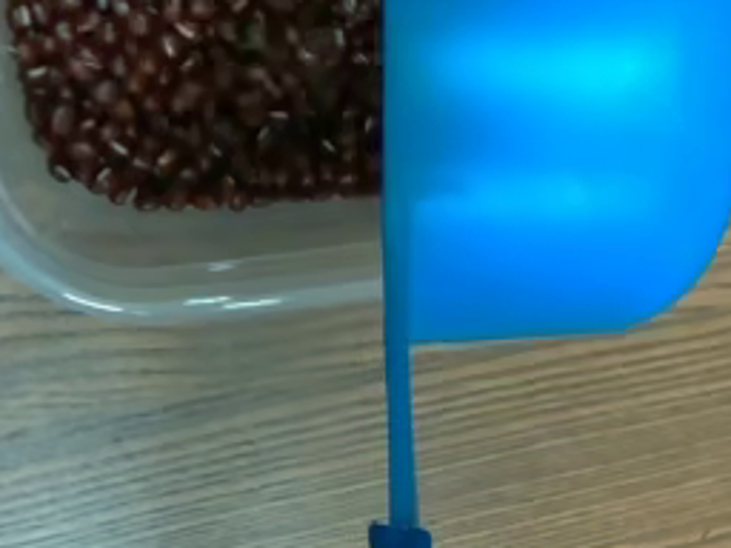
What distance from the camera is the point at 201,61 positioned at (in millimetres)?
234

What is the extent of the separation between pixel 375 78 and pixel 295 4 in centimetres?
3.0

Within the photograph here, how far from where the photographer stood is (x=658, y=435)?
341mm

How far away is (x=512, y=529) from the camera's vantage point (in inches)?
13.29

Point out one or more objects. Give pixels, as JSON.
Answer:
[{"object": "small blue scoop", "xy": [572, 78]}, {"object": "clear rounded-rectangular tub", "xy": [107, 249]}]

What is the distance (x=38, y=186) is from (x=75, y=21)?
0.132ft

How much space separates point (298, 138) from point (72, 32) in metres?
0.06

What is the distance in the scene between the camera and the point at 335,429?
308 mm

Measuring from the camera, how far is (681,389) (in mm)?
338

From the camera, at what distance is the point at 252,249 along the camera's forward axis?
226 mm

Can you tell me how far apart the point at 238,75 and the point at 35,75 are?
4.7cm

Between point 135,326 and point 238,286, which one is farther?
point 135,326

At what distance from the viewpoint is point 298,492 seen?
31.2 cm

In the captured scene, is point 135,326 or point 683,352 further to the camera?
point 683,352

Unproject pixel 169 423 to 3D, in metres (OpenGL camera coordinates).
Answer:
(-0.060, -0.047, -0.294)

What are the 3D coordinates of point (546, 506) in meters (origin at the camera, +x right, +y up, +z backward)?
(0.068, -0.087, -0.339)

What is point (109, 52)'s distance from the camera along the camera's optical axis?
0.23 m

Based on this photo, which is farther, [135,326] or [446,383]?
[446,383]
